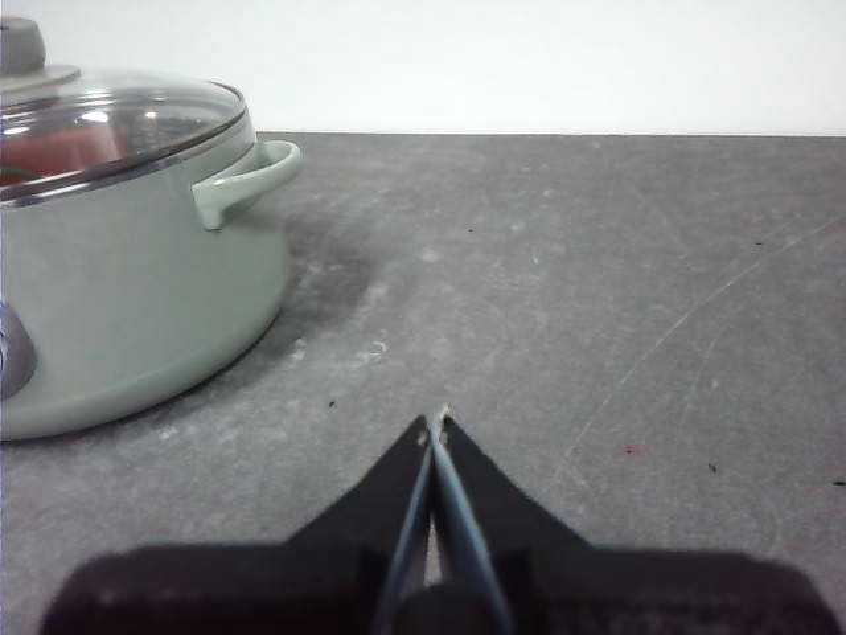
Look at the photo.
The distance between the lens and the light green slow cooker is 28.2 centimetres.
